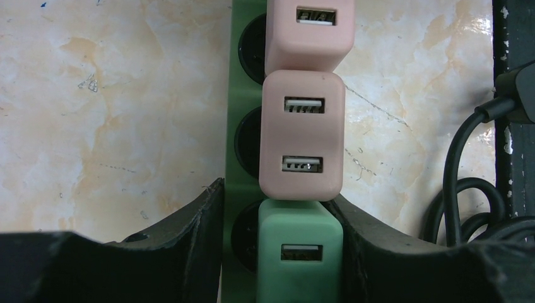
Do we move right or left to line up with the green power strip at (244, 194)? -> left
